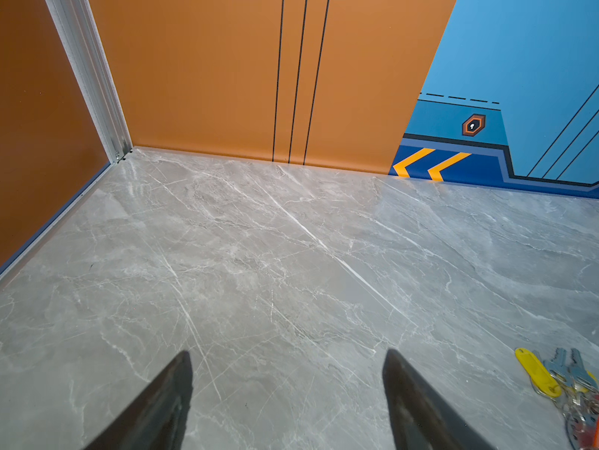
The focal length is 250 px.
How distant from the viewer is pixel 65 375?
231 millimetres

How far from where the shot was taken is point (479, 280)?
38.8 cm

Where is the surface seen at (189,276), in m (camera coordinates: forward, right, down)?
(0.324, -0.144, 0.062)

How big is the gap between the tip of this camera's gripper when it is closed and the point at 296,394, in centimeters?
18.8

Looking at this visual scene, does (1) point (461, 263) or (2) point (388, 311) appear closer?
(2) point (388, 311)

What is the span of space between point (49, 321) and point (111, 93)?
1.357 ft

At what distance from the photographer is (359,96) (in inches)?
19.53

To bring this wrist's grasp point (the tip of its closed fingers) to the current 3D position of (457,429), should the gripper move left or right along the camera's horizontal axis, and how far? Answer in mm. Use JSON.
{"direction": "right", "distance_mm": 42}

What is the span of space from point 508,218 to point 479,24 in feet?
1.079

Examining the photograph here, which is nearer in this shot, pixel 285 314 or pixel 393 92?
pixel 285 314

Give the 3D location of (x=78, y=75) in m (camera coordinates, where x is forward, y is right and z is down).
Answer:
(0.430, -0.398, -0.251)

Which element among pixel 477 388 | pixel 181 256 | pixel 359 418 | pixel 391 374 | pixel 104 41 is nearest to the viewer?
pixel 391 374

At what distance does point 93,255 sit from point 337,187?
0.411 metres

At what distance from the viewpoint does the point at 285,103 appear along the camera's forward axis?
1.648 ft

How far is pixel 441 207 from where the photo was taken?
1.671 ft

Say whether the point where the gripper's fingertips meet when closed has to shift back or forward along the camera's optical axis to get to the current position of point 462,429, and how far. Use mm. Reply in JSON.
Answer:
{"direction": "back", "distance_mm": 33}

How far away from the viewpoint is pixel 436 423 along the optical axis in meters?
0.065

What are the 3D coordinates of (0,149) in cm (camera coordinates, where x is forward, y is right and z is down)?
(31.8, -40.5, -9.5)

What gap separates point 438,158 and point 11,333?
29.11 inches

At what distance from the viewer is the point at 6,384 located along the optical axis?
22.0 cm

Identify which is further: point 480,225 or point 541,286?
point 480,225

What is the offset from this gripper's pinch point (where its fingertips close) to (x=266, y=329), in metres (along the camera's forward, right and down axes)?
(0.196, -0.034, 0.063)

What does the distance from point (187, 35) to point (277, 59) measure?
0.161 m

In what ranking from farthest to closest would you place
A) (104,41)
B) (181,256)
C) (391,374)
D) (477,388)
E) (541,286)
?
(104,41), (541,286), (181,256), (477,388), (391,374)

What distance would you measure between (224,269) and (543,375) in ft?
1.284

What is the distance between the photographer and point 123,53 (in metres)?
0.440

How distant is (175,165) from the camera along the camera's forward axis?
1.604 feet
